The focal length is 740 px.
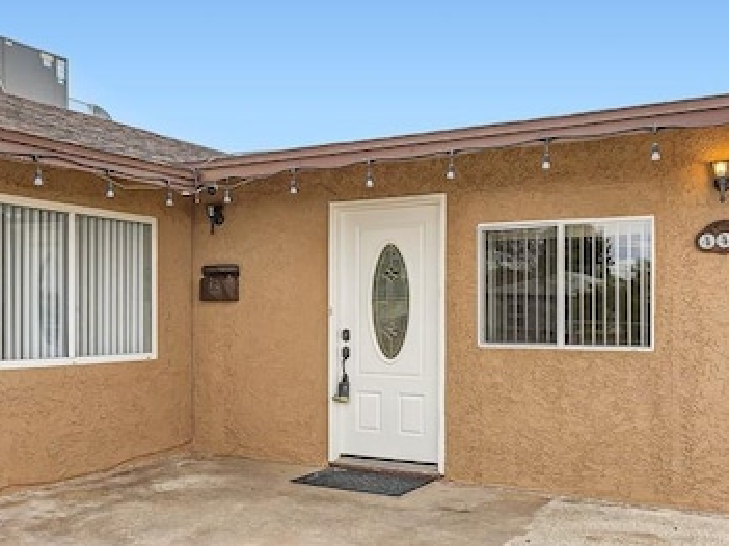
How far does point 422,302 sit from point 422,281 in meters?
0.19

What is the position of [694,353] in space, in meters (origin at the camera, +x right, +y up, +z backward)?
(2.52, -0.63, -5.84)

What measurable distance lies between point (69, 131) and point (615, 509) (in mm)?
5906

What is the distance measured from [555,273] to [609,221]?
1.95ft

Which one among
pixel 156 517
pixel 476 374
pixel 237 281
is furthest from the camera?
pixel 237 281

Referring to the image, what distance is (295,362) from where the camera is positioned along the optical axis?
7422mm

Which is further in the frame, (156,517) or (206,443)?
(206,443)

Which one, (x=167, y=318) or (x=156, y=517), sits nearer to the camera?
(x=156, y=517)

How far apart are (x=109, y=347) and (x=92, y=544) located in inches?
108

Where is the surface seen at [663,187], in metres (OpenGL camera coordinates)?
(2.31, 0.65, -6.00)

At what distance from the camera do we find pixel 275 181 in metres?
7.65

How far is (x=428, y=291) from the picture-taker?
700cm

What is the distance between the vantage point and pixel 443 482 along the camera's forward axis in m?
6.61

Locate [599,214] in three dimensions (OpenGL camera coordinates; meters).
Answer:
(1.88, 0.46, -6.20)

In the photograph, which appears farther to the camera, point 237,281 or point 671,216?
point 237,281

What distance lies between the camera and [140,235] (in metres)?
7.53

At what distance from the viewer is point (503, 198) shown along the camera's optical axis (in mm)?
6546

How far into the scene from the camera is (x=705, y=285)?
5.84 metres

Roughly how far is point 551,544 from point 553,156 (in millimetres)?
3146

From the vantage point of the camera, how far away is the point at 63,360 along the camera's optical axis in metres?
6.57

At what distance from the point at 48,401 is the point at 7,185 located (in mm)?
1891

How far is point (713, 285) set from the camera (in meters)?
5.81

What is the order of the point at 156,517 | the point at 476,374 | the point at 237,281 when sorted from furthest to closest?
the point at 237,281
the point at 476,374
the point at 156,517
